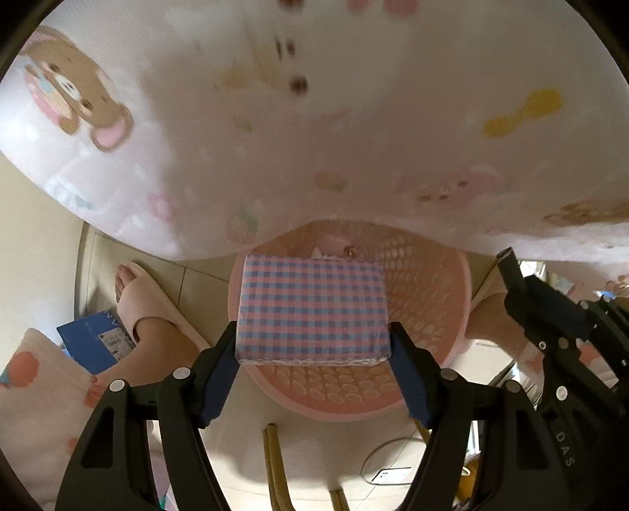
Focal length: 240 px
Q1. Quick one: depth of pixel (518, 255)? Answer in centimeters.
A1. The camera is 19 centimeters from pixel (518, 255).

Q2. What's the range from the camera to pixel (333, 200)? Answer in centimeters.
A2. Close to 17 centimeters.

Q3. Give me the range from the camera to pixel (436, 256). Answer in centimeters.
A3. Maybe 26 centimeters.

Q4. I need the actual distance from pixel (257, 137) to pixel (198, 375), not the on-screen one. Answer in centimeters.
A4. That's roughly 10 centimeters.

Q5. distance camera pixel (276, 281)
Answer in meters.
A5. About 0.11 meters from the camera.

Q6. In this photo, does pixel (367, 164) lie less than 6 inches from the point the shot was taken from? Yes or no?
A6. Yes

